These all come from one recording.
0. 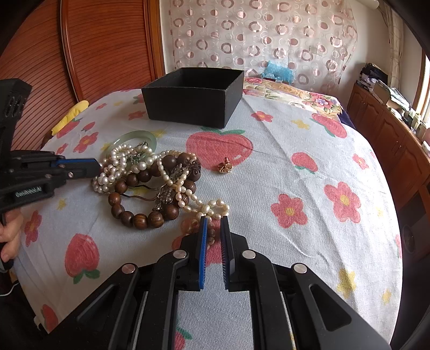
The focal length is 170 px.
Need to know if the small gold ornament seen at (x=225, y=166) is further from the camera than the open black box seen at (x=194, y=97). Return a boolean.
false

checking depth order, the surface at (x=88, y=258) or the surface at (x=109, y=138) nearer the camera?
the surface at (x=88, y=258)

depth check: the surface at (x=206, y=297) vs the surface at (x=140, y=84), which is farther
the surface at (x=140, y=84)

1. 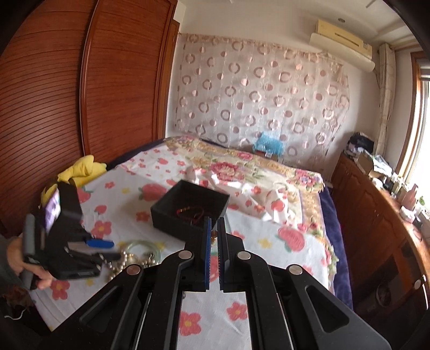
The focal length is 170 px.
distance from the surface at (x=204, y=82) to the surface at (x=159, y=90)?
approximately 36.4 inches

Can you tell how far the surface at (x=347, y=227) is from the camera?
approximately 46.8 inches

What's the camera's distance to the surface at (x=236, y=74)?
approximately 68.0 inches

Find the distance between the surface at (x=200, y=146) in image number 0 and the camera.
approximately 7.6 inches

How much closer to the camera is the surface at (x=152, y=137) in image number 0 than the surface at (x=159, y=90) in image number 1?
39.2 inches

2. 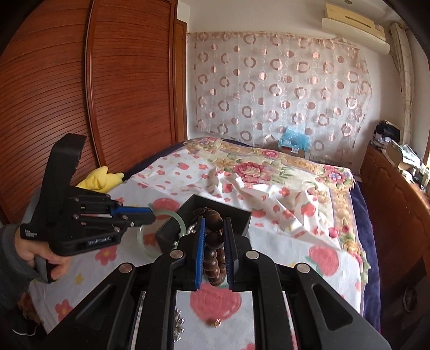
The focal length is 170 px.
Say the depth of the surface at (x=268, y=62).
approximately 57.6 inches

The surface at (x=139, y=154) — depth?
approximately 42.4 inches

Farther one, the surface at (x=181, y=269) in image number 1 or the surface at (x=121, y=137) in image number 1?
the surface at (x=121, y=137) in image number 1

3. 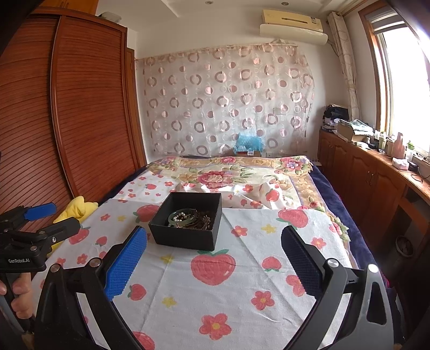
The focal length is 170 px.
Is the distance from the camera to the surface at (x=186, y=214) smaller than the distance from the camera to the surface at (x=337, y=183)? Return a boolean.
true

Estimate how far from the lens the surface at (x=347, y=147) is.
approximately 48.0 inches

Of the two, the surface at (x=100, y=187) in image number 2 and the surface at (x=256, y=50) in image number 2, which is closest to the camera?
the surface at (x=100, y=187) in image number 2

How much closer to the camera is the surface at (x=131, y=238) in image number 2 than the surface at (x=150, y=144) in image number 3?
78.4 inches

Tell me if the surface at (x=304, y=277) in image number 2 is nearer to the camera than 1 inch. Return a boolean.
false

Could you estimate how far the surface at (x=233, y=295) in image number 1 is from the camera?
approximately 9.0 inches

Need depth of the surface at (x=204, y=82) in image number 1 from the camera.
approximately 74.2 inches

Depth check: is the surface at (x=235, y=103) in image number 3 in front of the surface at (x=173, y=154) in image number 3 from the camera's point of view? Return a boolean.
true

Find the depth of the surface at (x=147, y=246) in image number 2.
approximately 11.5 inches

